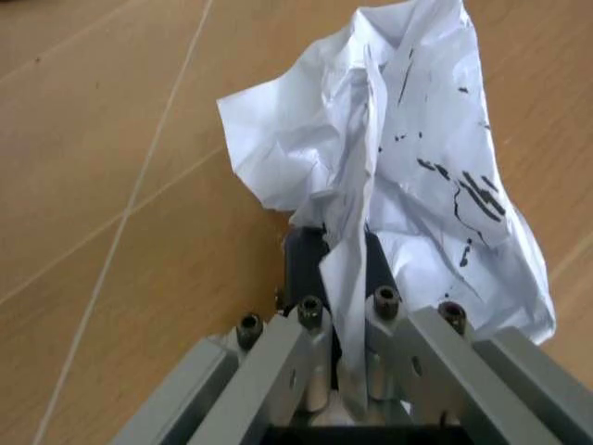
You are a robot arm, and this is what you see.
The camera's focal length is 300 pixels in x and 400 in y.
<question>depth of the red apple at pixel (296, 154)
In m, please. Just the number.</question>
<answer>Not in frame.</answer>
<question>How far is pixel (406, 133) to pixel (69, 258)? In m, please. Just the number.</question>
<answer>0.193</answer>
<question>At which pixel can you see a crumpled white paper, and how far away, in m?</question>
<answer>(397, 177), 0.139 m</answer>
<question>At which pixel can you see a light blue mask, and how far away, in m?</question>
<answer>Light blue mask not found.</answer>
<question>Can you tell me which is farther away, pixel (322, 224) or pixel (575, 60)?</question>
<answer>pixel (575, 60)</answer>
